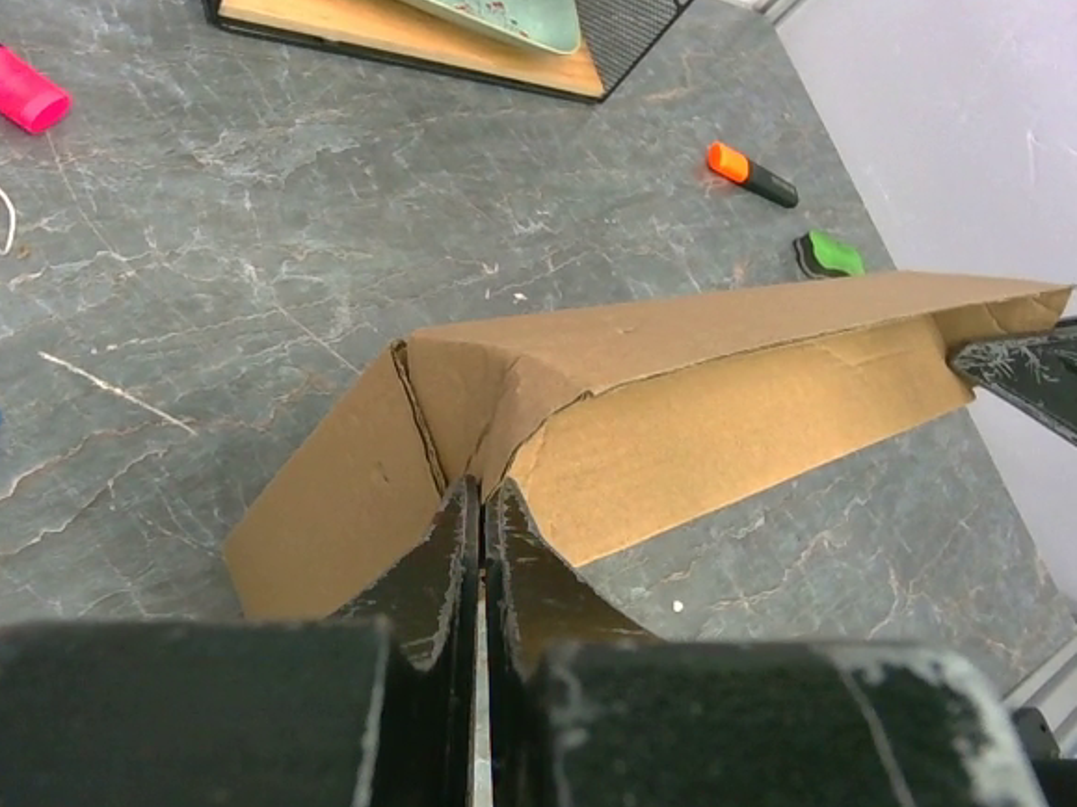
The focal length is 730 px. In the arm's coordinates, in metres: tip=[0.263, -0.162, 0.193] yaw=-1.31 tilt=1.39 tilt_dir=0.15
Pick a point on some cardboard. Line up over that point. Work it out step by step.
Cardboard: at (637, 417)
Where the gripper would land: (484, 496)
Gap right in the image ≈ 0.058 m
Gap up in the image ≈ 0.039 m
Image right, in the arm's axes = (cos(yaw), sin(yaw)) = (cos(-1.31), sin(-1.31)) = (0.258, -0.966)
Image up, in the arm's axes = (-sin(yaw), cos(yaw)) = (0.966, 0.258)
Move = gap right × image right + gap up × image up = 0.058 × (0.258, -0.966) + 0.039 × (0.966, 0.258) = (0.053, -0.046) m
Target = tip + move = (0.263, -0.162) + (0.053, -0.046) = (0.316, -0.208) m
Length of the move = √(0.053² + (-0.046)²) = 0.070 m
Already lined up (within 0.02 m)? 0.070 ≥ 0.02, so no
